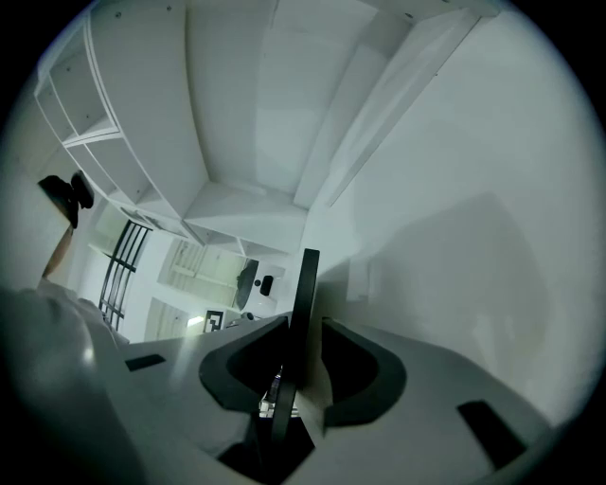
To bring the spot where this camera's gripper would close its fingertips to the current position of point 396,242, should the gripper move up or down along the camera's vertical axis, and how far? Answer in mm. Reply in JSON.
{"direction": "up", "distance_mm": 55}

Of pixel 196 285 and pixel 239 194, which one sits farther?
pixel 196 285

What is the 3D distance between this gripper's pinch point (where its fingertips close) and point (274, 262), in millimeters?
756

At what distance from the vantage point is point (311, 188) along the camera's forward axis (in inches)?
20.66

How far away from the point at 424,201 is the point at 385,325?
0.103 meters

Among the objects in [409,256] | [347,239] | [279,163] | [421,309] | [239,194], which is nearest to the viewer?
[421,309]

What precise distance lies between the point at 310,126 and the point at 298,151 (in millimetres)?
95

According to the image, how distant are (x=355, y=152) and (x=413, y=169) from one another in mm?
146

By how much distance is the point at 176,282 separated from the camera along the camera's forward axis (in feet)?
6.730

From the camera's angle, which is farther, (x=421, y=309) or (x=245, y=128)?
(x=245, y=128)

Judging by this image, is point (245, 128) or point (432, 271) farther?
point (245, 128)

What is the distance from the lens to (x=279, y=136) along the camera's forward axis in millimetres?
383

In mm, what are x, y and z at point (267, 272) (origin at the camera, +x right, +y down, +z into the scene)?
(-304, 231, 1189)

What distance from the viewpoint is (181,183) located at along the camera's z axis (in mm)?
406

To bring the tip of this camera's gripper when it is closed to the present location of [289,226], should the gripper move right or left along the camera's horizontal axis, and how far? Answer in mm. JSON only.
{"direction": "left", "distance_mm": 53}

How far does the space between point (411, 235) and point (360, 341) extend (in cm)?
8.8

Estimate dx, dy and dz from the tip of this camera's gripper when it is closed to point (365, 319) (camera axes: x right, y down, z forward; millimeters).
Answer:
(66, 17, 14)

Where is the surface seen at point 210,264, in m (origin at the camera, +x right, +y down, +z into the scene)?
(-2.099, 0.442, 2.910)

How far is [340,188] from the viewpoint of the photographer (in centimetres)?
26.8

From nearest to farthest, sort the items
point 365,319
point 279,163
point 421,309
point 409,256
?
point 421,309 → point 409,256 → point 365,319 → point 279,163

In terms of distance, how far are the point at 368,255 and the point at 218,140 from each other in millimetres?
604

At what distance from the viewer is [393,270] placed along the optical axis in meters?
0.108

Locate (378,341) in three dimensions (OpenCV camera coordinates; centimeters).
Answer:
(4.0, 5.2, 6.3)

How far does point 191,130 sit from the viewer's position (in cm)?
33.4

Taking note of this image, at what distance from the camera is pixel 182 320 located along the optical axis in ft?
6.963

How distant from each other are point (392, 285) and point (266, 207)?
0.595 m

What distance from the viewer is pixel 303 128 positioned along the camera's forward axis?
0.344m
